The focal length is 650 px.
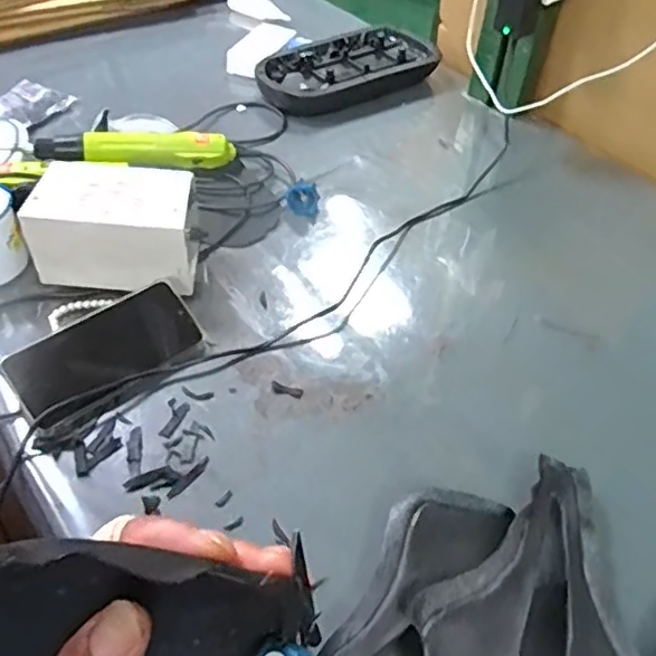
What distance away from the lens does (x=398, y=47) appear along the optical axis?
3.327 feet

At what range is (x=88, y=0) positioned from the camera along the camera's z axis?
1060 millimetres

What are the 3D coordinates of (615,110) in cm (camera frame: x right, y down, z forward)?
(39.5, -30.0, 87.3)

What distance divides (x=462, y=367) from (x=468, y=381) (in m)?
0.02

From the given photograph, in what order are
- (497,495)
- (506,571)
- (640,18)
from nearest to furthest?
(506,571)
(497,495)
(640,18)

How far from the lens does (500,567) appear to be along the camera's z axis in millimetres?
470

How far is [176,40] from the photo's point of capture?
114.3 cm

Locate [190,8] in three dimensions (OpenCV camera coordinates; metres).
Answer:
(-0.250, -0.581, 1.148)

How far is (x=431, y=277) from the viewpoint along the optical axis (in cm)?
69.8

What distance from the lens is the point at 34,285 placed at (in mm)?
685

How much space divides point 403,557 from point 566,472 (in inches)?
6.26

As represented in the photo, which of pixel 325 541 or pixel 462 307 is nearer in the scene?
pixel 325 541

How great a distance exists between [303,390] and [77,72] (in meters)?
0.82

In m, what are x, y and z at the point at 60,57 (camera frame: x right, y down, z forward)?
(-0.453, -0.459, 1.077)

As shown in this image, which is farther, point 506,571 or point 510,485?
point 510,485

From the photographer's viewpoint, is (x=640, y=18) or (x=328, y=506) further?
(x=640, y=18)

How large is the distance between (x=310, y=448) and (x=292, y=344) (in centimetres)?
11.6

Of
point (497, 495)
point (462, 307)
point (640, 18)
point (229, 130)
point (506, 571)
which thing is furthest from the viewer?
point (229, 130)

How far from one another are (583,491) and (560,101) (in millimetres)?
645

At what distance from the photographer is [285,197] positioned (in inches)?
30.92

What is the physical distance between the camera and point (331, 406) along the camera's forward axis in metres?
0.59

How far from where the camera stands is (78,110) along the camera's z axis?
93.8 centimetres

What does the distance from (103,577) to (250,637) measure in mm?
51
